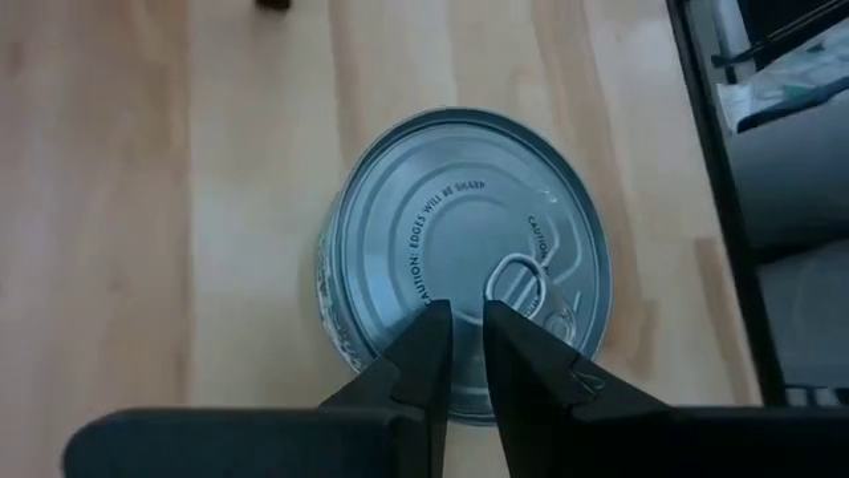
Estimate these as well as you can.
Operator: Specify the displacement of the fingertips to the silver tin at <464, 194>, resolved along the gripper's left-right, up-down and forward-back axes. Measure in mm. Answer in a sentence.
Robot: I'd say 0 millimeters to the left, 28 millimeters up and 17 millimeters forward.
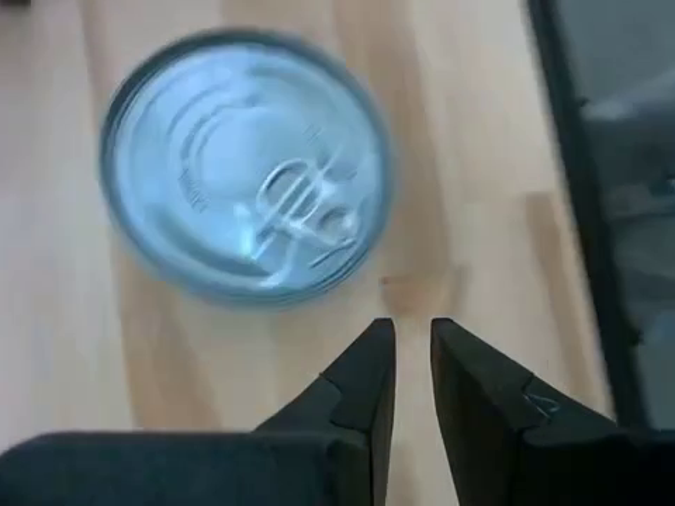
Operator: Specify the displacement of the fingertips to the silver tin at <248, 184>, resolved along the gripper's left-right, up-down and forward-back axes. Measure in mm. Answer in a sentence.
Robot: I'd say 45 millimeters to the left, 31 millimeters up and 28 millimeters forward.
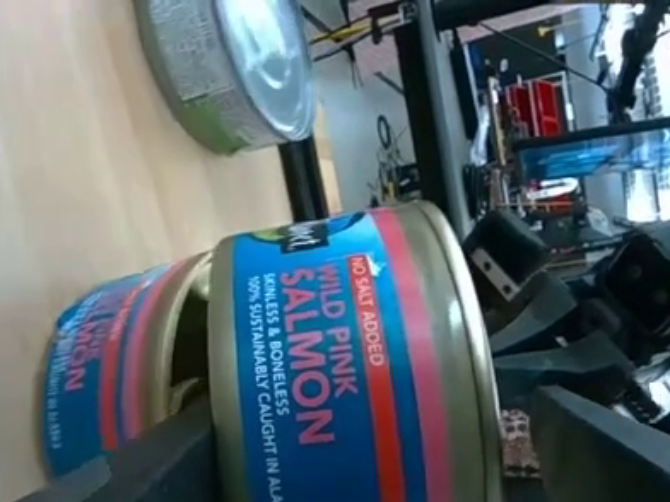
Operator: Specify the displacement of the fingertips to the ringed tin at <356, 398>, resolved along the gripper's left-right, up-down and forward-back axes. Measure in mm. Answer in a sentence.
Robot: I'd say 7 millimeters to the left, 12 millimeters up and 17 millimeters back.
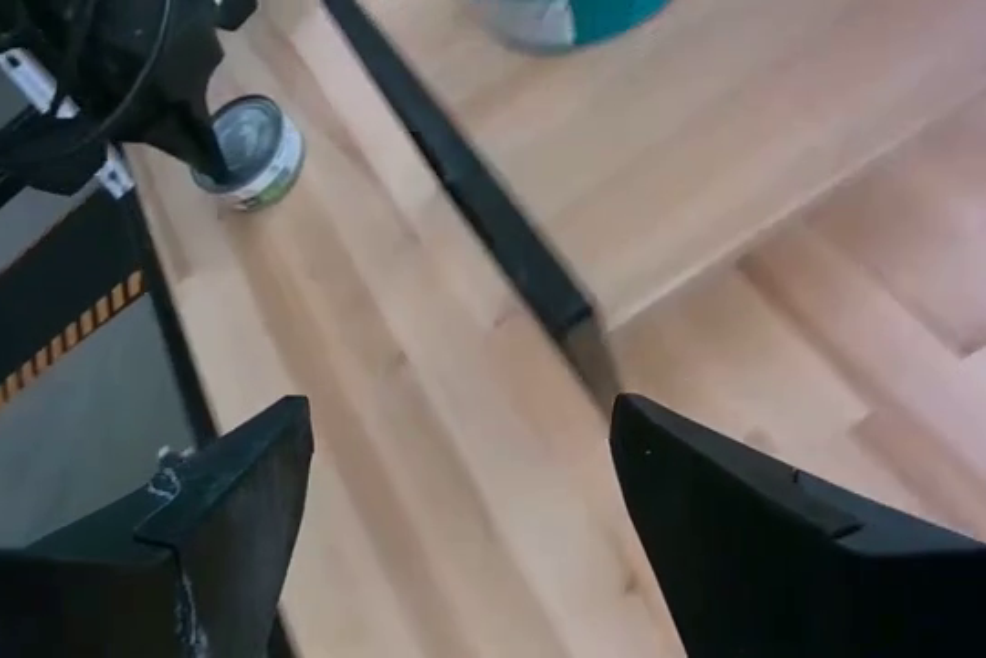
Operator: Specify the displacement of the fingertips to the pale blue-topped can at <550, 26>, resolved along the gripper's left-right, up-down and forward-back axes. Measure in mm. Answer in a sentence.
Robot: I'd say 37 millimeters to the right, 81 millimeters up and 139 millimeters forward.
